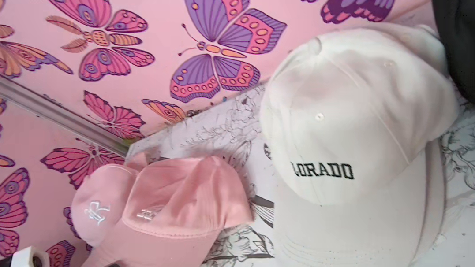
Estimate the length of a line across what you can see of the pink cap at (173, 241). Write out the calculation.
Actual size ≈ 12.8 cm
Edges: (128, 197), (199, 266)
Apparent size = √((199 - 128)² + (266 - 197)²) = 99 px
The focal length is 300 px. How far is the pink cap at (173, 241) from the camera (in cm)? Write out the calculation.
Distance from the camera = focal length × actual size / apparent size = 300 × 12.8 / 99 = 38.8 cm
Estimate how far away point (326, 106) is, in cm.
24.4
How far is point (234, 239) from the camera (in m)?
0.404
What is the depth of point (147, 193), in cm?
40.1
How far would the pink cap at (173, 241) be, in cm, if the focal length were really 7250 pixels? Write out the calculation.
Distance from the camera = focal length × actual size / apparent size = 7250 × 12.8 / 99 = 937.4 cm
